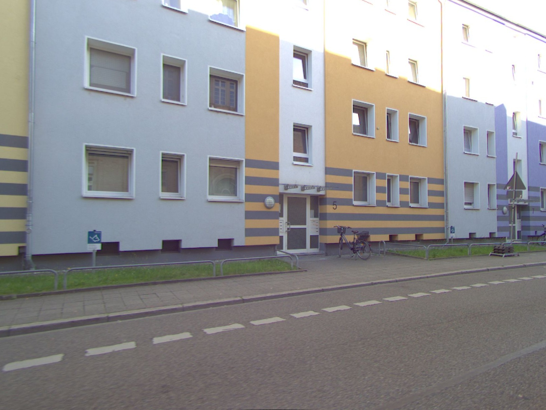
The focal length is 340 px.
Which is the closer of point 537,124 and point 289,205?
point 289,205

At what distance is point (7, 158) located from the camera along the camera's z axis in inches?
320

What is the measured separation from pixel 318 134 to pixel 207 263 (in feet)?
21.0

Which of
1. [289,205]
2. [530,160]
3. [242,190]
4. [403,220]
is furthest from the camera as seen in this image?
[530,160]

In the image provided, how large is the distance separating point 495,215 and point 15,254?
21023mm

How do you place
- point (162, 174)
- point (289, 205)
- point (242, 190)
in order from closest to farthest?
point (162, 174)
point (242, 190)
point (289, 205)

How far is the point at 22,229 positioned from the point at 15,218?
0.29 metres

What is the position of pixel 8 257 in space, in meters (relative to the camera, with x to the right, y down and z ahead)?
(-6.38, 1.20, 8.18)

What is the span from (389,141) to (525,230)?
11.7m

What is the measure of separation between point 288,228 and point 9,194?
823 centimetres

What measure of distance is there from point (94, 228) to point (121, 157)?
2.18 metres

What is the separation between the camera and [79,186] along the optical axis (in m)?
8.86

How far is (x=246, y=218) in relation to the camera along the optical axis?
36.5ft

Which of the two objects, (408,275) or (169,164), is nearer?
(408,275)

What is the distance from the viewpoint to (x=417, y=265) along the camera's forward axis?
396 inches

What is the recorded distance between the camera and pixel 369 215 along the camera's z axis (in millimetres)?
13910

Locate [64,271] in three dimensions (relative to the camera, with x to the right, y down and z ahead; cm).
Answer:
(-478, 145, 776)

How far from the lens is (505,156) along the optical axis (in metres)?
18.9

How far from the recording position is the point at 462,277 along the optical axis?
831cm

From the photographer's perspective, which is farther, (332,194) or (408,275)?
(332,194)

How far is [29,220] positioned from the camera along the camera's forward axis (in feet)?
27.3

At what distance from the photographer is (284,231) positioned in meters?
12.4

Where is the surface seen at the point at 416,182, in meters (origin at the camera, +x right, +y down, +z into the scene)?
(6.89, -1.05, 15.97)
